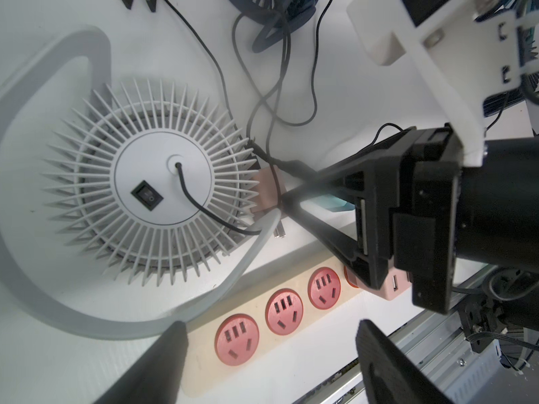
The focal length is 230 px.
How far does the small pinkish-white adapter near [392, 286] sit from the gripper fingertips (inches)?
Straight-line range from the fingertips to the small pinkish-white adapter near [392, 286]: 5.4 in.
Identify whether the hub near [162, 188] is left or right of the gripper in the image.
Horizontally, the hub near [162, 188] is offset from the gripper to the left.
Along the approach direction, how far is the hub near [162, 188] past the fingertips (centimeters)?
Depth-wise, along the approach, the hub near [162, 188] lies in front of the fingers by 6.7 cm.
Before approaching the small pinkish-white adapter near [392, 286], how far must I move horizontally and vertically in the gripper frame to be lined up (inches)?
To line the gripper up with the small pinkish-white adapter near [392, 286] in its own frame, it should move 4.0 in right and 2.2 in down.
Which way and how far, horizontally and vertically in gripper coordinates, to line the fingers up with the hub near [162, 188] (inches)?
The sideways and vertical offset from the gripper's axis to the hub near [162, 188] is 2.7 in left and 1.2 in up.
